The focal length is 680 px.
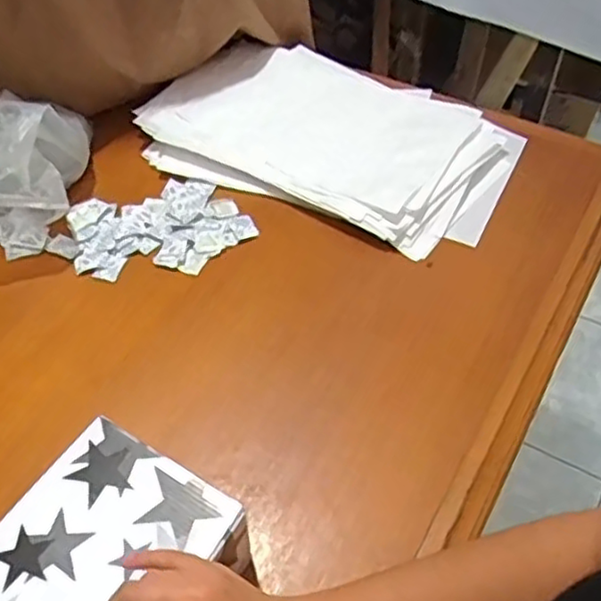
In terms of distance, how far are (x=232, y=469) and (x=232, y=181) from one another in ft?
1.288

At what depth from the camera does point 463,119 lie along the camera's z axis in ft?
3.020

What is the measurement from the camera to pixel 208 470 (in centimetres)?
62.4

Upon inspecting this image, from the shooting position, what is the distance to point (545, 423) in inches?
60.83

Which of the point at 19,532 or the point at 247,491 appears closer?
the point at 19,532

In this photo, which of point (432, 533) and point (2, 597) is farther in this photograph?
point (432, 533)

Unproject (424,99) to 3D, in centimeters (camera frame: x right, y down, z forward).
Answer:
(17.1, -27.7, 95.6)

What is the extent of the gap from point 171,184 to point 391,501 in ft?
1.571

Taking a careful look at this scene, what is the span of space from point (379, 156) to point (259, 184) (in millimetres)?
155

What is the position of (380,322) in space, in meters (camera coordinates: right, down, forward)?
(0.085, 0.024, 0.733)

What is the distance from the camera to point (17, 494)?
619 mm

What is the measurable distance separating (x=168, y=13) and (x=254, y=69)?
0.729ft

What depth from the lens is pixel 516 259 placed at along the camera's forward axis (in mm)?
816

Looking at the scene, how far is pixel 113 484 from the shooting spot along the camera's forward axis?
0.509m

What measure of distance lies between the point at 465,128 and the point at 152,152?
41.3cm

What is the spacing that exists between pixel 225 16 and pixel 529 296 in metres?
0.534

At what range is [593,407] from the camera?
1.575 meters

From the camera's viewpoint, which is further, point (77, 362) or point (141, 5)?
point (141, 5)

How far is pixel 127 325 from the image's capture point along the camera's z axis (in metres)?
0.731

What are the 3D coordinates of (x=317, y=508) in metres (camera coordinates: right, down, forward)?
(0.015, 0.184, 0.603)

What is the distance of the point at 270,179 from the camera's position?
855 mm

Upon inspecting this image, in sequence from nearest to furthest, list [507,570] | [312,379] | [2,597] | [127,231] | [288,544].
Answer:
[507,570], [2,597], [288,544], [312,379], [127,231]

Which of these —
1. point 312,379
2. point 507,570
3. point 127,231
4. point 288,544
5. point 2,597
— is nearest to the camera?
point 507,570
